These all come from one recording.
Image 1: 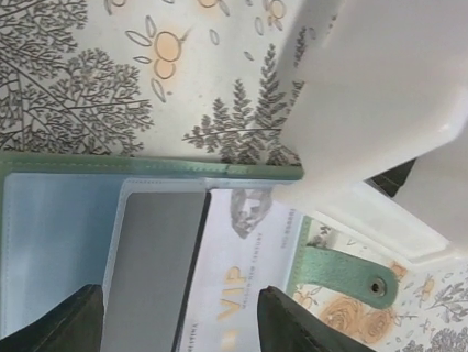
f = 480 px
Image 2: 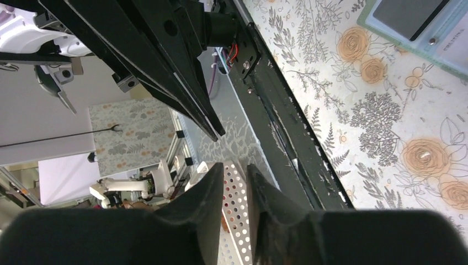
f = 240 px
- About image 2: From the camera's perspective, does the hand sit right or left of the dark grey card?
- Left.
